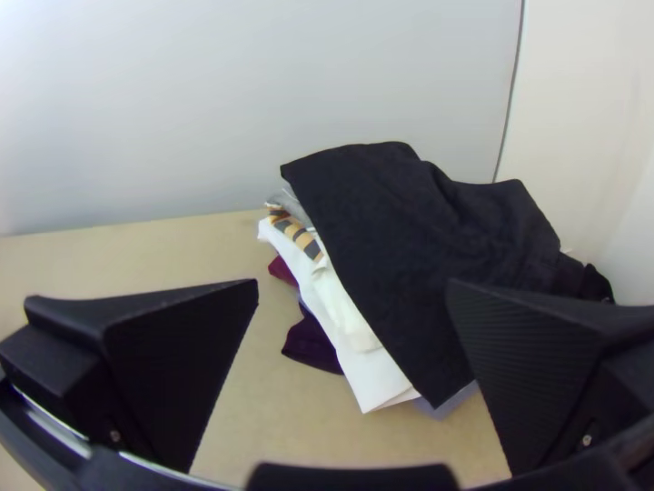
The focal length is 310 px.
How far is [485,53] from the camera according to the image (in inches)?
19.54

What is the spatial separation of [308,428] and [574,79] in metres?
0.91

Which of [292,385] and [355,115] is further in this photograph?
[355,115]

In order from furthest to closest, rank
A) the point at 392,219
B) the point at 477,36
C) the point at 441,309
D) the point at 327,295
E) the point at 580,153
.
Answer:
the point at 580,153
the point at 477,36
the point at 327,295
the point at 392,219
the point at 441,309

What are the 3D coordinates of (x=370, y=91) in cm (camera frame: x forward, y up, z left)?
(53.3, 28.9, -7.8)

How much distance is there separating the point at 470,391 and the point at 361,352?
13.4 cm

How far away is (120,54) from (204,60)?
0.584ft

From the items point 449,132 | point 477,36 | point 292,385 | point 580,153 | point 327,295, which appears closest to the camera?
point 327,295

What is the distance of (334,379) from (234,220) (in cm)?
36.1

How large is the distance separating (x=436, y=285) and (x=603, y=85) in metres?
0.89

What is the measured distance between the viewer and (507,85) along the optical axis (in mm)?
551

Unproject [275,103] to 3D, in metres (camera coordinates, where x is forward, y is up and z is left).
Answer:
(0.522, 0.256, 0.098)

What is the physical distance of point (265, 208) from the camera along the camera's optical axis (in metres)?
0.60

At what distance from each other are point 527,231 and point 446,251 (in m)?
0.07

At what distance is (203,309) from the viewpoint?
0.08 metres

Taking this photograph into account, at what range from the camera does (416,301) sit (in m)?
0.23

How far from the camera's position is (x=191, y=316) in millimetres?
71

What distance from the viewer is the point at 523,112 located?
22.57 inches

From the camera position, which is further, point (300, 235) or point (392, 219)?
point (300, 235)

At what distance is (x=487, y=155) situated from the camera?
67.0cm

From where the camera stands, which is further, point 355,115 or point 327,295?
point 355,115

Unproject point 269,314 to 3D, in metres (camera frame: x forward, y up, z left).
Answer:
(0.419, -0.095, 0.080)

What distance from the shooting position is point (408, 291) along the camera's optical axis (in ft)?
0.77
